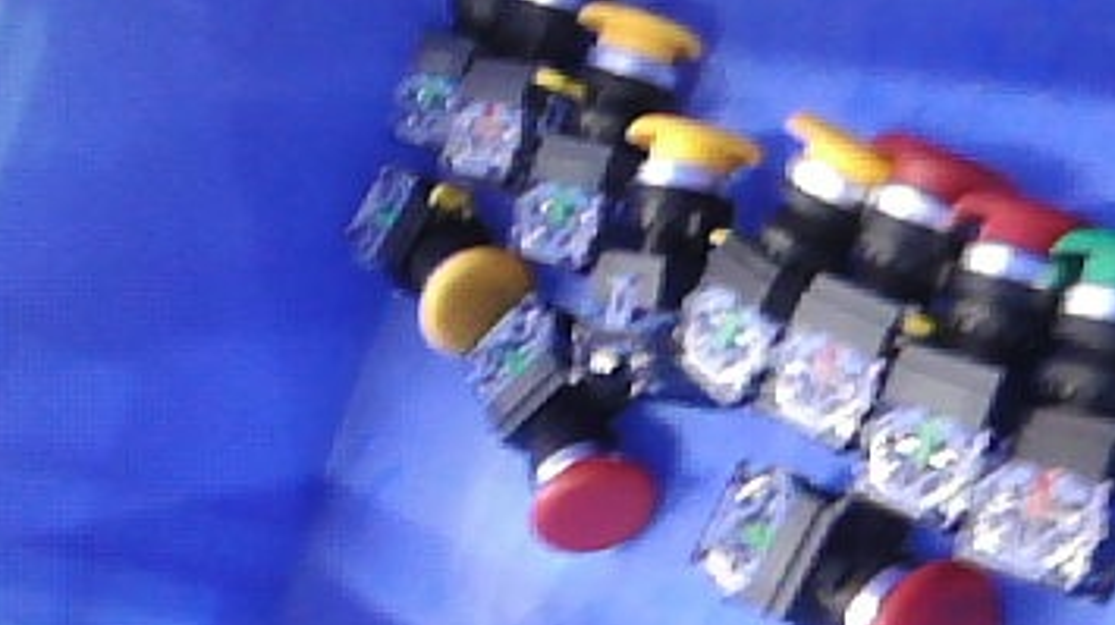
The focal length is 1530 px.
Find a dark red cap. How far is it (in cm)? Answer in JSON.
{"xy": [1022, 221], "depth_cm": 33.5}
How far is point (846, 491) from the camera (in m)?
0.386
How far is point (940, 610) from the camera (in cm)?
36.0
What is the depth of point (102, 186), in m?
0.496
